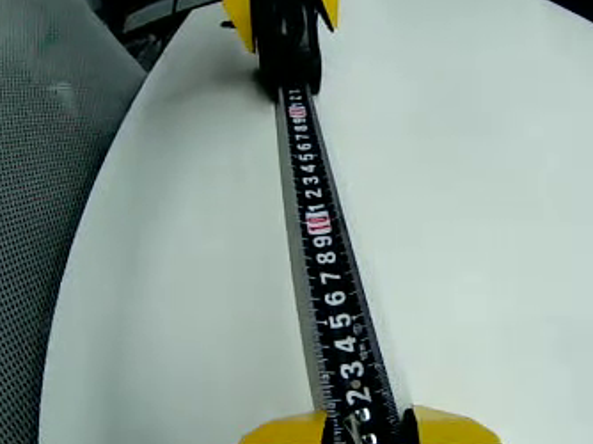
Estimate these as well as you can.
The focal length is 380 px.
1. Say whether the point at [217, 286] is located less than 8.3 cm from the camera that shot this.
No.
2. The point at [187, 75] and the point at [544, 192]: which of them is farther from the lens? Answer in a sentence.
The point at [187, 75] is further.
3. The point at [164, 261] is how far from the camera? No need to be exact. Tell me briefly.
19 cm.
4. What is the Euclidean distance between the point at [544, 192] and the point at [217, 286]? No need to be exact. Tell me briefly.
Approximately 18 cm.
5. Can you see whether the point at [590, 167] or the point at [366, 86] is farther from the camera? Answer in a sentence.
The farther one is the point at [366, 86].
6. camera to the point at [212, 192] distance pls
No need to be exact. Tell me briefly.
Somewhere near 22 cm.
